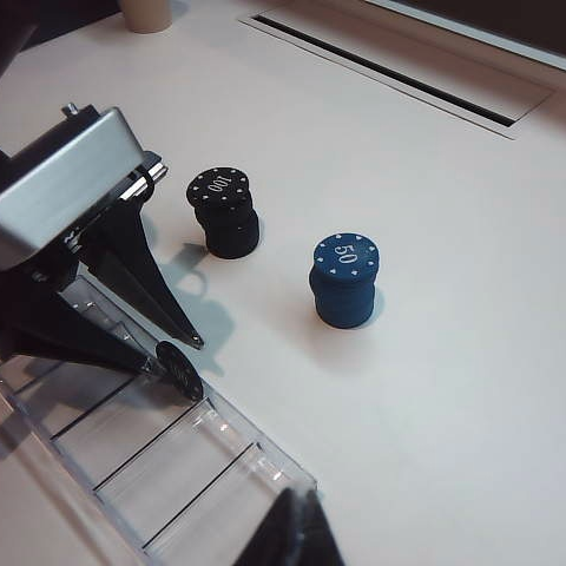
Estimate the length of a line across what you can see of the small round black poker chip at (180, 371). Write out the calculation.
Actual size ~ 3.8 cm
Opposite edges: (161, 342), (200, 400)
Size in pixels = sqrt((200 - 161)**2 + (400 - 342)**2) = 70 px
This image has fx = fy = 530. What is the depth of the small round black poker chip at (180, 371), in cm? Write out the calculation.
Depth = focal length * actual size / size in pixels = 530 * 3.8 / 70 = 28.8 cm
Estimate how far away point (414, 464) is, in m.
0.284
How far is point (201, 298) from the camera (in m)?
0.363
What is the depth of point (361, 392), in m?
0.314
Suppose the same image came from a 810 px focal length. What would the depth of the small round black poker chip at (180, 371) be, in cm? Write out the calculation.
Depth = focal length * actual size / size in pixels = 810 * 3.8 / 70 = 44.0 cm
